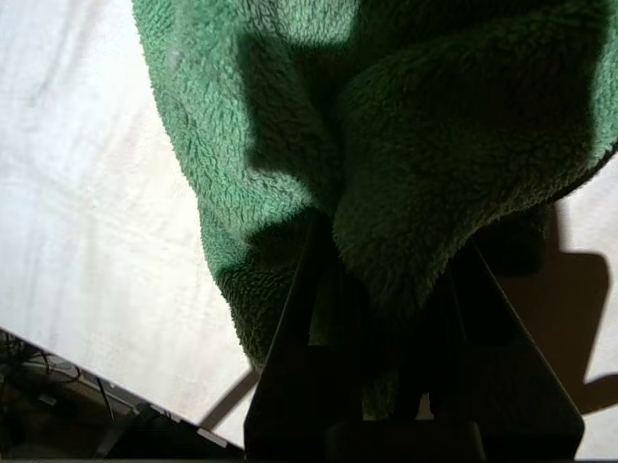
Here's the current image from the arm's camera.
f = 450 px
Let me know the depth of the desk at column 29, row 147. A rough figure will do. 16cm.
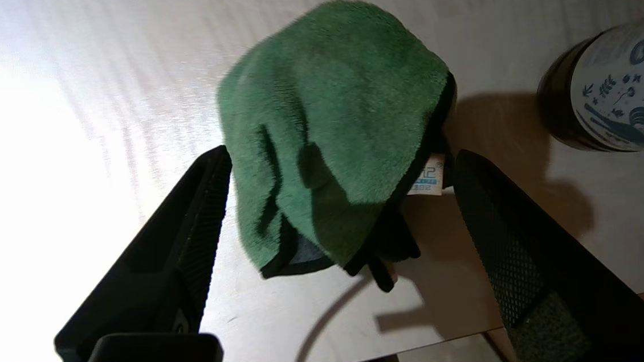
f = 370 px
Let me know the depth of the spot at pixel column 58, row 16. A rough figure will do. 26cm.
